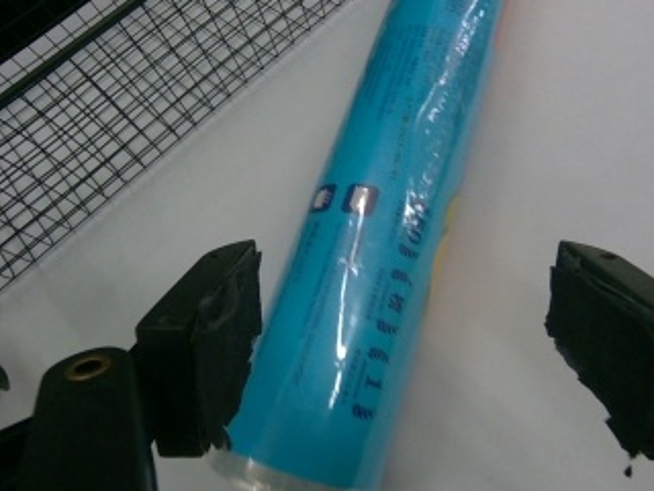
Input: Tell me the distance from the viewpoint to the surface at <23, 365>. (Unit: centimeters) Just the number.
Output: 23.1
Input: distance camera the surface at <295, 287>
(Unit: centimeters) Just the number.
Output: 15.7
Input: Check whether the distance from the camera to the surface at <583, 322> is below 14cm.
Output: yes
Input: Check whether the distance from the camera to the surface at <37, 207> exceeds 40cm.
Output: no
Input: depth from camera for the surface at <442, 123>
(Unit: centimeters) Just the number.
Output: 17.4
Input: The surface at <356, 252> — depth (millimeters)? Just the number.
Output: 154
